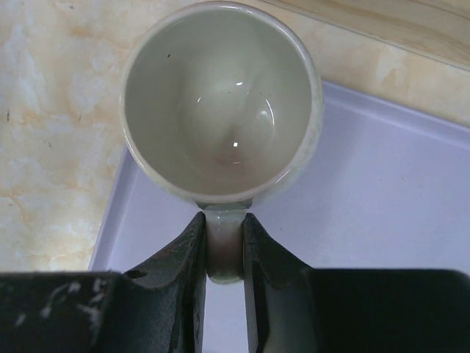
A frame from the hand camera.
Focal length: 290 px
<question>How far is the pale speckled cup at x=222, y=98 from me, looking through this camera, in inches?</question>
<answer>Somewhere near 6 inches.</answer>
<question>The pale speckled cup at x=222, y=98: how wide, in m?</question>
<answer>Probably around 0.08 meters.</answer>
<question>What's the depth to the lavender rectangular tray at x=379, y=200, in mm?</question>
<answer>Its depth is about 192 millimeters.</answer>
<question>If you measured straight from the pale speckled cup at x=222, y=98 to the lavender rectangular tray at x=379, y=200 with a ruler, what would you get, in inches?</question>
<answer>5 inches</answer>
